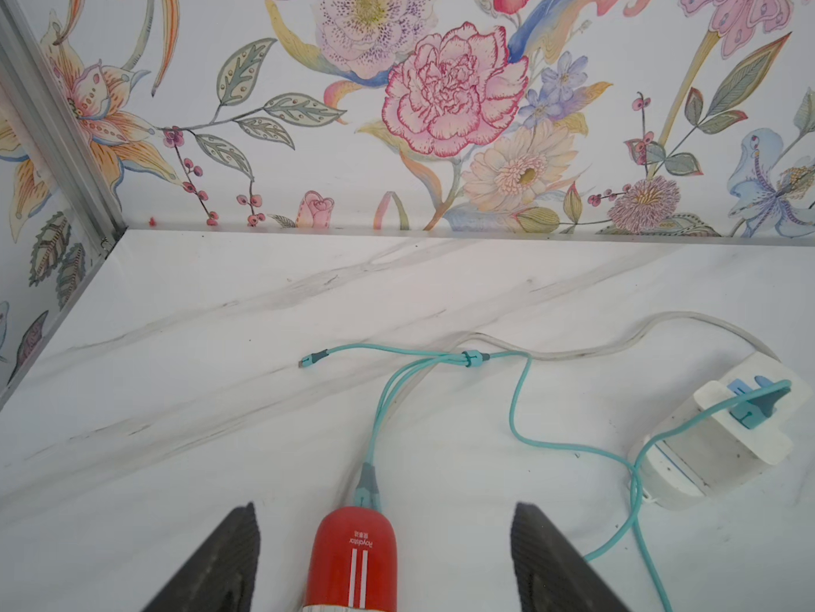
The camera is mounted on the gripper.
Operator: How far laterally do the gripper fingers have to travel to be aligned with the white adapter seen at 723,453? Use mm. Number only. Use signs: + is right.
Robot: +222
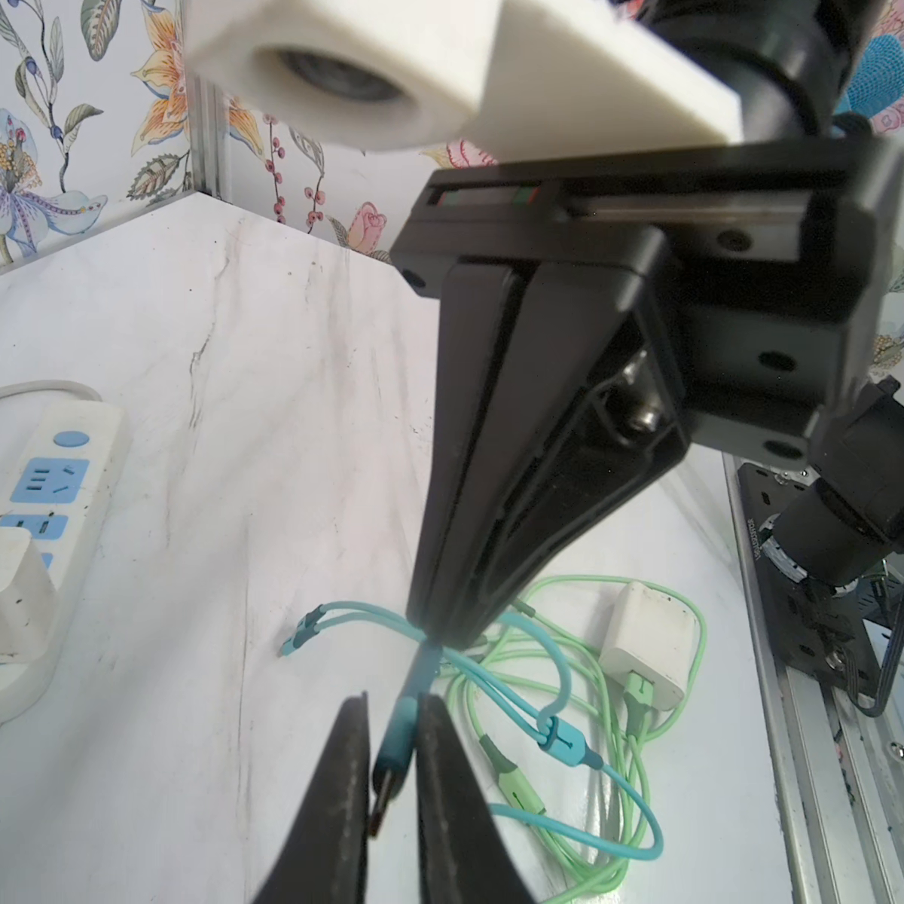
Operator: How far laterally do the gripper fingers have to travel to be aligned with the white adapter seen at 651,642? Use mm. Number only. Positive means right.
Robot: +155
